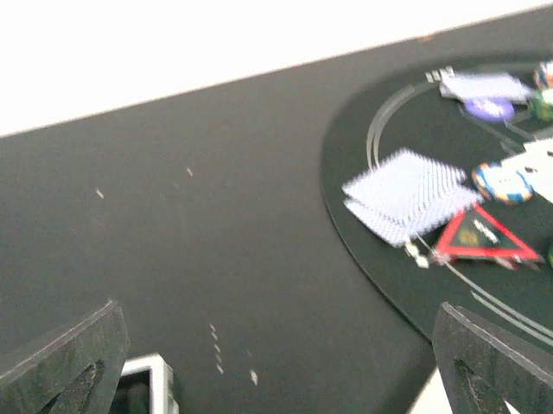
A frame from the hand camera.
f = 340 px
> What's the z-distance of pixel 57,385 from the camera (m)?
0.067 metres
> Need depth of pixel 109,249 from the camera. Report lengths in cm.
26.8 centimetres
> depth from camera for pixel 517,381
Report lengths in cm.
6.2 centimetres
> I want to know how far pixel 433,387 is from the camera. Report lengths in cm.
16.1 centimetres
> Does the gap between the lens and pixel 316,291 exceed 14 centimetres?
Yes
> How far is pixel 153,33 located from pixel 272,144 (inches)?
8.7 inches
